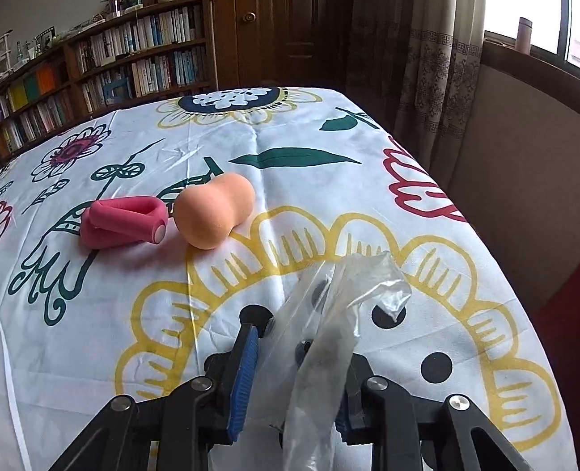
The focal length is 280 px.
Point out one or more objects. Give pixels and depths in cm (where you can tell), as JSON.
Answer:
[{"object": "foam roller", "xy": [124, 222], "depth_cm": 14.7}, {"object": "peach sponge", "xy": [215, 209], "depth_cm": 14.6}, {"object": "clear plastic bag", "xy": [326, 348]}]

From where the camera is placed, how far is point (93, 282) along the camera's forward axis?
5.62 inches

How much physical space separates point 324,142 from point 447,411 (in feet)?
0.83

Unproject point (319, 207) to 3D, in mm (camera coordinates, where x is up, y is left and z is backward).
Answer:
(20, -20, -190)

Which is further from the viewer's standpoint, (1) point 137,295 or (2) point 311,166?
(2) point 311,166

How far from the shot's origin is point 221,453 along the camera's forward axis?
0.275 feet

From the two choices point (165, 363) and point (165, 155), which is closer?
point (165, 363)

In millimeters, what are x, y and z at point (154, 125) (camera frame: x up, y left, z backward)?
(151, 181, -318)

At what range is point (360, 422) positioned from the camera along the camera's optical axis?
0.206 feet

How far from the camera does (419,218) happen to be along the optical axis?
0.18 metres

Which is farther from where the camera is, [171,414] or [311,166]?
[311,166]

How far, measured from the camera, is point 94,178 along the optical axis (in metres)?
0.23

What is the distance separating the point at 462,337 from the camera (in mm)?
118

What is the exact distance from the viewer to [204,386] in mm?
71

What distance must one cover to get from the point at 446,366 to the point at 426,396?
0.065 ft

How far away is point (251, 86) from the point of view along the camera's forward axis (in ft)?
4.95

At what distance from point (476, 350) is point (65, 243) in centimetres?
29.0

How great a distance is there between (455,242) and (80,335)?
24.8cm
